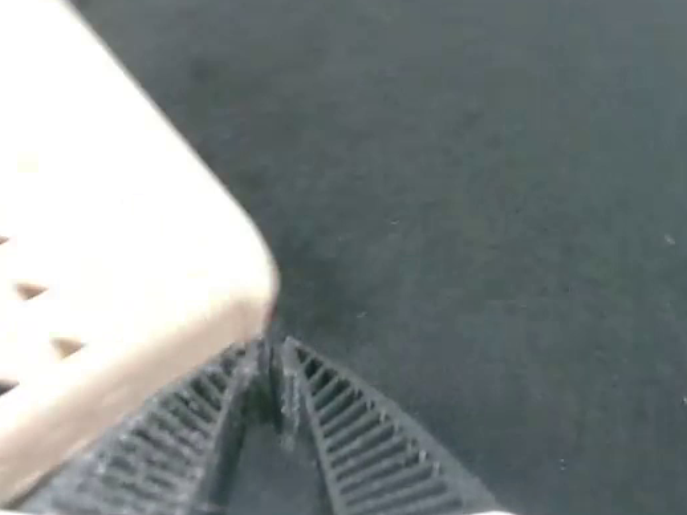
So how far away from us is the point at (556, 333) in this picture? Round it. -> ~23 cm
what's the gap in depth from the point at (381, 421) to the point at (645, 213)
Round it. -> ~15 cm
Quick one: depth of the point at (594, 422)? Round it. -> ~22 cm
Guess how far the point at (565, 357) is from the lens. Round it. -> ~22 cm
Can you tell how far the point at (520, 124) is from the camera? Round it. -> ~26 cm
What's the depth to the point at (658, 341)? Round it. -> ~23 cm
